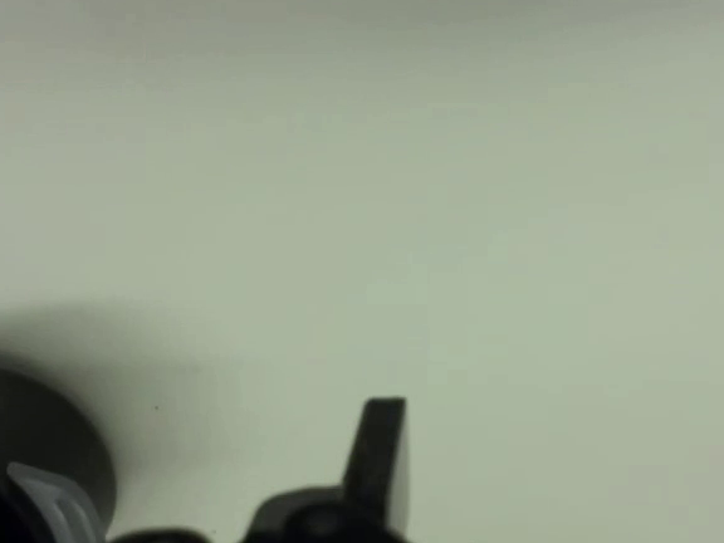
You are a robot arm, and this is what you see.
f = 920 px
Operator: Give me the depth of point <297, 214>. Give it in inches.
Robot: 15
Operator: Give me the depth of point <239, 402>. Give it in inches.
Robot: 16
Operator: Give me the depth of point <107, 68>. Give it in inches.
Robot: 15
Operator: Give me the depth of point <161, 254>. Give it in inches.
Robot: 16
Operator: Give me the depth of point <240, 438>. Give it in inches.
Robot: 17
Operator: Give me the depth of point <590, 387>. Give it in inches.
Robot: 16
